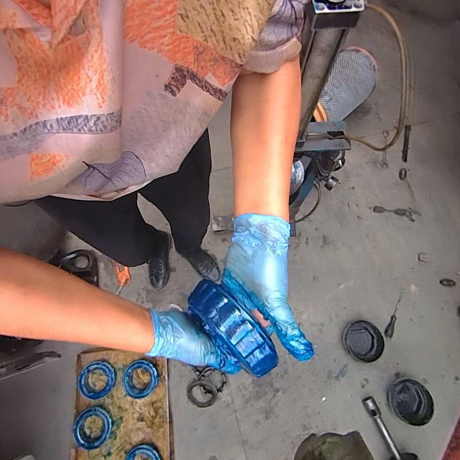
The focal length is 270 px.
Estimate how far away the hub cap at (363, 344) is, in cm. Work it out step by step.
Edge pixels: (363, 320), (363, 363)
Real span ≈ 18.5 cm
Span in pixels = 363 − 320 = 43 px
Depth = focal length × real span ÷ span in pixels = 270 × 18.5 ÷ 43 = 116.2 cm
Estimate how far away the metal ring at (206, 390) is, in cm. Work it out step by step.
Edge pixels: (186, 393), (217, 393)
Real span ≈ 12.7 cm
Span in pixels = 217 − 186 = 31 px
Depth = focal length × real span ÷ span in pixels = 270 × 12.7 ÷ 31 = 110.6 cm
